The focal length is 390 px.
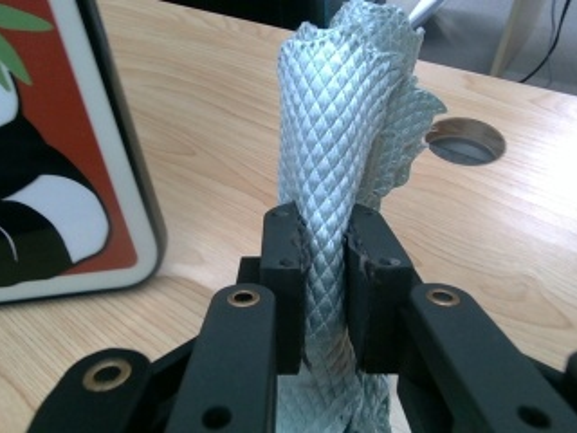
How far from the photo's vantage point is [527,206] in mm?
213

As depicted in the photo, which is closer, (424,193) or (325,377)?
(325,377)

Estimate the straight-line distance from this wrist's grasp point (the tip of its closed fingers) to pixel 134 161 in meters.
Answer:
0.096

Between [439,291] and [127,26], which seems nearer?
[439,291]

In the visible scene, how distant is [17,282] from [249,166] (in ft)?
0.462

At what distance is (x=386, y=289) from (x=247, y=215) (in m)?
0.158

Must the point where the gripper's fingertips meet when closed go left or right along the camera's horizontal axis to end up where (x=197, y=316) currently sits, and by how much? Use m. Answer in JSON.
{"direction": "left", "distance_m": 0.052}

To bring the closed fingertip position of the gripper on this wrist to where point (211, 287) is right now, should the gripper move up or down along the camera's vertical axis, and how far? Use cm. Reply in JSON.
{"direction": "down", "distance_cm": 2.9}

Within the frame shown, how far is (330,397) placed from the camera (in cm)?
9.3

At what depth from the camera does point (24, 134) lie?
0.155 meters

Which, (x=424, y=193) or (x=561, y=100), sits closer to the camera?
(x=424, y=193)

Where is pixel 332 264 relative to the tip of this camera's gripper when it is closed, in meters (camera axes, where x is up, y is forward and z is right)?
(-0.005, -0.021, 0.002)

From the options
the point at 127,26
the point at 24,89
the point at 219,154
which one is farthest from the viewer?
the point at 127,26

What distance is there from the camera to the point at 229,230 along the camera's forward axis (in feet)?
0.725

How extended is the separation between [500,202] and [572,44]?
1697 millimetres

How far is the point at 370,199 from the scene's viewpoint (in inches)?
4.83

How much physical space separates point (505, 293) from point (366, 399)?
118mm

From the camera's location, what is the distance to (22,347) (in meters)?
0.185

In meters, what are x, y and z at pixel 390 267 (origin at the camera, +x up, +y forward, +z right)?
(-0.010, 0.074, 0.019)

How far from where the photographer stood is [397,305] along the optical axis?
3.00 inches

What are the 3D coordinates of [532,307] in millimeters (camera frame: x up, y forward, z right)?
(-41, 175, 109)

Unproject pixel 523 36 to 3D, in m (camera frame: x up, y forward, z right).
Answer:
(0.676, 1.465, 0.885)

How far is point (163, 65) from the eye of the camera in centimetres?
35.8

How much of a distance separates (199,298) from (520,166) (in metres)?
0.199

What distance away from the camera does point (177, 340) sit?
0.180m

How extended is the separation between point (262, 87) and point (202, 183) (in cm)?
11.2

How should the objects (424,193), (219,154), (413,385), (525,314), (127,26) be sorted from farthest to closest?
(127,26) → (219,154) → (424,193) → (525,314) → (413,385)
